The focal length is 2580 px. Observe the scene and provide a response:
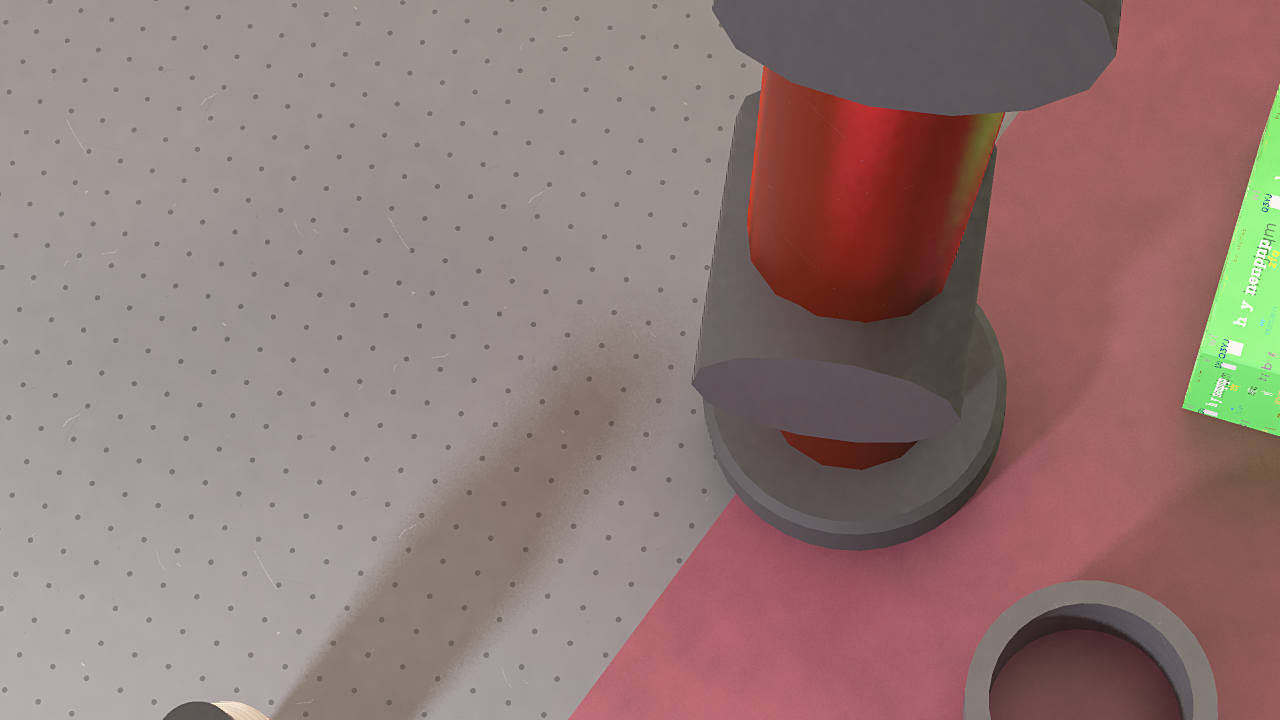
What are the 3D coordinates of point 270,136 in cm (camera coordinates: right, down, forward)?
(-16.1, -9.8, 112.8)

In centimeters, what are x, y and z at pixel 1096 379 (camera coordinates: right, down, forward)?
(18.7, 0.8, 105.7)

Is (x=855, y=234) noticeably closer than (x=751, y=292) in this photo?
Yes

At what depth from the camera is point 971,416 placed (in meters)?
1.021

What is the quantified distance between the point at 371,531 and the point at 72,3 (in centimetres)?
28.6

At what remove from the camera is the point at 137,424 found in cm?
109.3

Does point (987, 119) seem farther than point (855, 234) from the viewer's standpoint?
No

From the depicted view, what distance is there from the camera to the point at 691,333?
1081 mm

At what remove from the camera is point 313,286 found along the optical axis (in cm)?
110.4

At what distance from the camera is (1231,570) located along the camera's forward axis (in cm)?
102.8

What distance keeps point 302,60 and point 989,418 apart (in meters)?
0.347

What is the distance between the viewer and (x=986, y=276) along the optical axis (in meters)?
1.076

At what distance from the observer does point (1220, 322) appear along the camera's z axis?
38.67 inches

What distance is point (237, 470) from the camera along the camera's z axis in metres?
1.082

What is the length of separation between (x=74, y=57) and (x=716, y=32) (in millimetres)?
286

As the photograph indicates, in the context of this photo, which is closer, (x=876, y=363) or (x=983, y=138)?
(x=983, y=138)

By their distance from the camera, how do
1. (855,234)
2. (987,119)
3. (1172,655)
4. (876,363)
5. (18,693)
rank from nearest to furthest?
(987,119)
(855,234)
(876,363)
(1172,655)
(18,693)

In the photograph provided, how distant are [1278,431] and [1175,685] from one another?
0.114 meters

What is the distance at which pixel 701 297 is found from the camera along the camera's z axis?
1085 millimetres

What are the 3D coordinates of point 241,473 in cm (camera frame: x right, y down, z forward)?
(-16.7, 4.8, 108.2)

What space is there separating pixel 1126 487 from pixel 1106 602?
0.251 ft

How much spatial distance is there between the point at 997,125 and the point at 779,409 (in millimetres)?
206

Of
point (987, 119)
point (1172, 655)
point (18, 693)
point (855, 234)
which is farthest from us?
point (18, 693)
